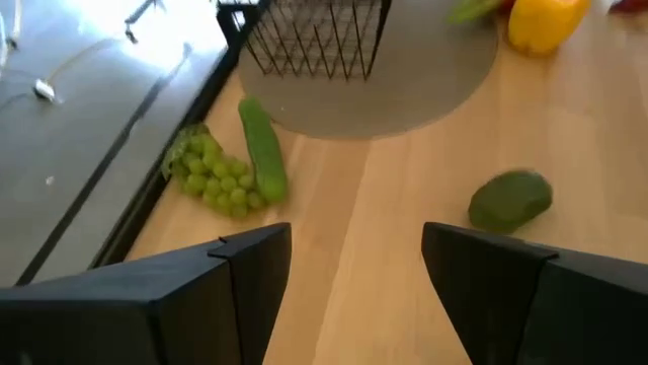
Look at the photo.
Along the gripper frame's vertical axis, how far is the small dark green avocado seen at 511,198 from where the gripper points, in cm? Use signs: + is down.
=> 5.6
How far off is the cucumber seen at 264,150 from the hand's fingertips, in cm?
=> 28.7
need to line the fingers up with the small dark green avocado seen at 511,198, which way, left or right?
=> right
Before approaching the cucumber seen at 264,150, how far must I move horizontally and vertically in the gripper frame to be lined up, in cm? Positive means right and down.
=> -8.3, 3.6
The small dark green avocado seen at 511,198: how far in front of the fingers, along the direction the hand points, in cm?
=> 17.7
